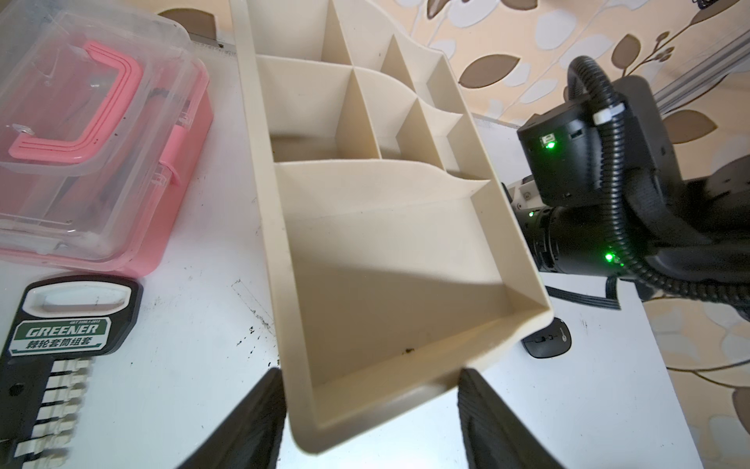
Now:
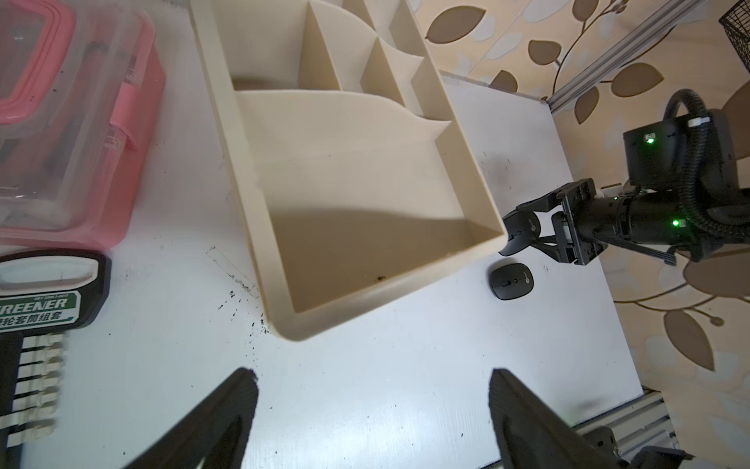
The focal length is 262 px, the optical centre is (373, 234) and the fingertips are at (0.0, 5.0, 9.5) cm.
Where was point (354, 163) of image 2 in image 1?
[388, 220]
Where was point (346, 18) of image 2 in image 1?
[388, 83]
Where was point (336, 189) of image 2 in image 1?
[366, 248]
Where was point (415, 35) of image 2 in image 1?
[455, 92]
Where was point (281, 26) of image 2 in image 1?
[324, 90]
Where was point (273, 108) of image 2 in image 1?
[310, 174]
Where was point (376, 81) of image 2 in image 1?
[414, 137]
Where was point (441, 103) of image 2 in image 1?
[479, 160]
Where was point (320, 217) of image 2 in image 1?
[349, 277]
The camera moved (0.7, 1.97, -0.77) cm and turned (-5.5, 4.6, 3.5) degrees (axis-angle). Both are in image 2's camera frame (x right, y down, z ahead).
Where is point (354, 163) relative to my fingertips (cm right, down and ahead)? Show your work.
Match in image 1: (388, 220)
Lens distortion: small, but non-square pixels can throw off triangulation
Estimated depth: about 18.4 cm
Right of the camera: about -1.3 cm
Down from the camera: about -4.6 cm
Offset = (right, down, depth) - fingertips = (-1.3, -4.6, 18.4) - (0.0, 5.0, 9.5) = (-1.3, -9.6, 8.9) cm
If I closed now, would that point be between the fingertips? no
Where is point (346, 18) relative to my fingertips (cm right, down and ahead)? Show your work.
Match in image 1: (388, 83)
Lens distortion: small, but non-square pixels can throw off triangulation
Estimated depth: about 16.8 cm
Right of the camera: about -1.7 cm
Down from the camera: about -13.0 cm
Offset = (right, down, depth) - fingertips = (-1.7, -13.0, 16.8) - (0.0, 5.0, 9.5) = (-1.7, -18.0, 7.3) cm
If I closed now, would that point be between the fingertips? no
